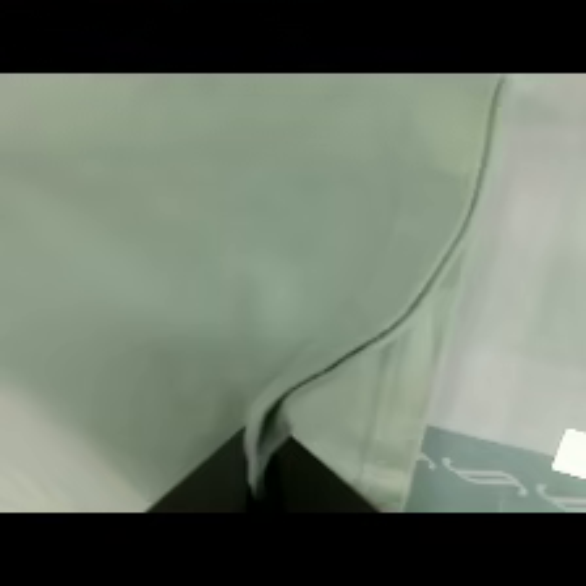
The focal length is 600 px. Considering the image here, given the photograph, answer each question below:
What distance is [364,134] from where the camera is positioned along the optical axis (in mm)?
218

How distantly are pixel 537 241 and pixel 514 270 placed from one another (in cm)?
1.3

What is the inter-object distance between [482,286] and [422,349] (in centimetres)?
3.6

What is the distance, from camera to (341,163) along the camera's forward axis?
0.23m

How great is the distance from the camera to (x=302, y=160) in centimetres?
22.9

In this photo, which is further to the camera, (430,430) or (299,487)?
(430,430)

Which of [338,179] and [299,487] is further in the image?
[338,179]

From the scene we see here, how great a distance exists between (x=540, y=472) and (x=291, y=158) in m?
0.16

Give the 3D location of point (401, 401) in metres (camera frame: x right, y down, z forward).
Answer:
(0.062, 0.032, 0.252)

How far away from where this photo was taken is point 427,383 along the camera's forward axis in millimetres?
244

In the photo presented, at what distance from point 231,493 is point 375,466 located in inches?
5.54

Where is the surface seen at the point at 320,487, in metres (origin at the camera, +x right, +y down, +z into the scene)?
(0.016, 0.039, 0.144)

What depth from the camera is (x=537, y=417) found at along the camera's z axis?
23.1cm

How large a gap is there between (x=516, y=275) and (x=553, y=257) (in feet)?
0.04

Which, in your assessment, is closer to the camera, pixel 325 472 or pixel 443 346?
pixel 325 472

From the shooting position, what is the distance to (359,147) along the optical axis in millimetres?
221

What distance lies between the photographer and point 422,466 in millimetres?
266

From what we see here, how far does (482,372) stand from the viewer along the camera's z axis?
0.761 ft

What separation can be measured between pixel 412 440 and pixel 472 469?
28mm

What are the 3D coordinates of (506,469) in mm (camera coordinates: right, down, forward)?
(104, 60, 249)

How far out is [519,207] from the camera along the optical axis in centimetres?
19.9
